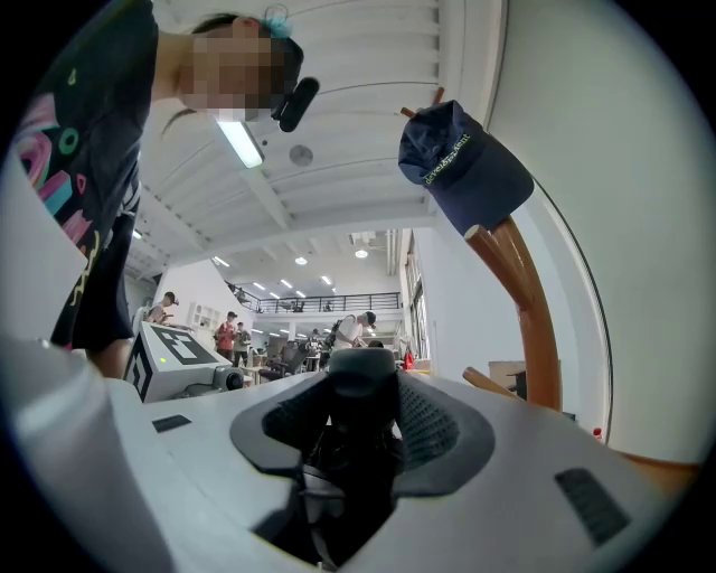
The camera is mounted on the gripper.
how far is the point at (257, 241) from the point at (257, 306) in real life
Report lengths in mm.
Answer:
2143
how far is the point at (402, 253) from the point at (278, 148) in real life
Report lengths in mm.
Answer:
2884
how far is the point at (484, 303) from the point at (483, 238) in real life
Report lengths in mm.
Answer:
1310
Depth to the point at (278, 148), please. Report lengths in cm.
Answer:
145.6
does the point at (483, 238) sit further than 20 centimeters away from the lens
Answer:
no
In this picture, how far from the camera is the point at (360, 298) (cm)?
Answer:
393.9
